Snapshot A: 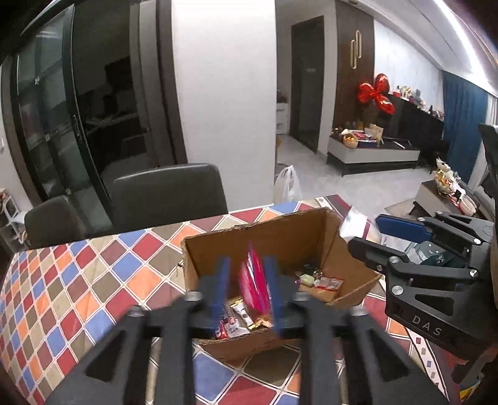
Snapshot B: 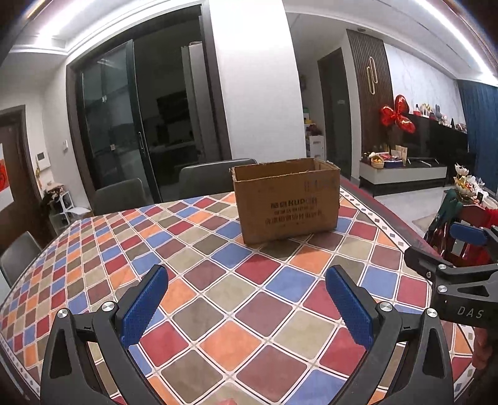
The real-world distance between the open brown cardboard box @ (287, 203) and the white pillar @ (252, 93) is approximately 1.184 m.
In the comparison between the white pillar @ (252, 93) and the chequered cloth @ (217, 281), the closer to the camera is the chequered cloth.
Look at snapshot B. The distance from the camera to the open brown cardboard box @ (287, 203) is 0.391 m.
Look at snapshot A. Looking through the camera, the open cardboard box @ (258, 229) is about 0.274 m away.
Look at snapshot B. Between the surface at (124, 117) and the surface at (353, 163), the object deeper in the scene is the surface at (353, 163).
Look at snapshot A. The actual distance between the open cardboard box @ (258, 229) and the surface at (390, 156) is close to 2.783 m.
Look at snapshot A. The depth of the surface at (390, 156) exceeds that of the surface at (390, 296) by 1.970 m.
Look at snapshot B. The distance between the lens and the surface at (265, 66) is 1.116 m.
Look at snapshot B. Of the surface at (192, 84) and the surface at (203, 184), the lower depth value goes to the surface at (203, 184).
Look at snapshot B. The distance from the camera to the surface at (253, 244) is 0.436 m.
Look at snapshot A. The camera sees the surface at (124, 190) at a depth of 0.503 m.
